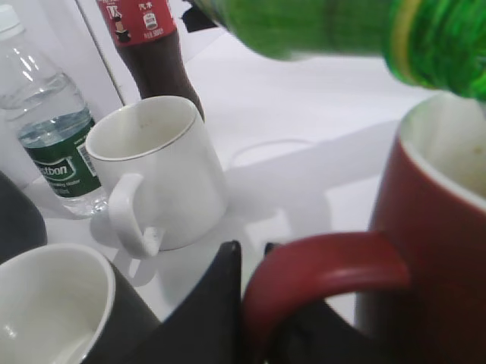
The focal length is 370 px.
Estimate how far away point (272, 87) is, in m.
0.458
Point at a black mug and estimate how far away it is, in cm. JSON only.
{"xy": [70, 309], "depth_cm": 20.7}
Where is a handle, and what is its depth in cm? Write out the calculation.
Location: (140, 246)
Opposite edges: (119, 180), (149, 256)
Apparent size = √((149 - 119)² + (256 - 180)²) = 82 px
Actual size ≈ 5.3 cm
Depth = focal length · actual size / apparent size = 370 · 5.3 / 82 = 23.9 cm
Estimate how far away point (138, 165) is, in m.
0.237
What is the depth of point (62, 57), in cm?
41.6
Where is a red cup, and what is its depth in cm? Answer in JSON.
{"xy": [415, 269], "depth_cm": 7.0}
